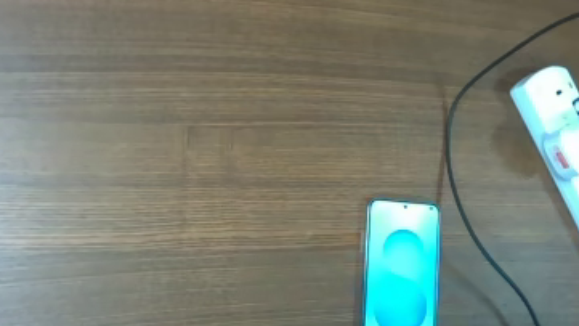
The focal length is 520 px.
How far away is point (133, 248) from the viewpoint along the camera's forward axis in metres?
0.426

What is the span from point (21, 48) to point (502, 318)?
1.583ft

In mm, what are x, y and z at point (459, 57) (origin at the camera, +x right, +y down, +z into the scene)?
(171, -106, 514)

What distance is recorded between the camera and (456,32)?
0.518 meters

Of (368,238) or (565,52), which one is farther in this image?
(565,52)

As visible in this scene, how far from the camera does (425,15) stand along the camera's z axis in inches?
20.20

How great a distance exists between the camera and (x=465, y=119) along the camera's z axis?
0.505m

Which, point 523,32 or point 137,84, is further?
point 523,32

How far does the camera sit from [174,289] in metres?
0.426

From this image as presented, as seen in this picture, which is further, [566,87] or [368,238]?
[566,87]

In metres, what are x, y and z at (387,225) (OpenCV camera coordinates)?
(0.089, 0.057, 0.462)

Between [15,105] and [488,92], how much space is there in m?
0.424

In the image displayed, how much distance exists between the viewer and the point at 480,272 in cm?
48.2

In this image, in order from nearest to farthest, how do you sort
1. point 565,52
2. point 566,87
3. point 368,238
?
1. point 368,238
2. point 566,87
3. point 565,52

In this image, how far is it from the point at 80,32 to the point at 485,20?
15.03 inches

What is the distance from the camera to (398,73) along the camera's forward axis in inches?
19.57

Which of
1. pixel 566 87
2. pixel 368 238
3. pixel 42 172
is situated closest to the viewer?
pixel 42 172

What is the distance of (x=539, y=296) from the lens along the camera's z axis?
0.491 metres

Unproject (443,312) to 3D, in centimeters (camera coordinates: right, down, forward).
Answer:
(14.4, 14.0, 46.9)

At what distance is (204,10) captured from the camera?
469 mm

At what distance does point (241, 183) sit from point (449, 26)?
0.263 metres

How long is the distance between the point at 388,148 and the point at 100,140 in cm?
24.9

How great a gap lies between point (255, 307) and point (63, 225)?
164 mm
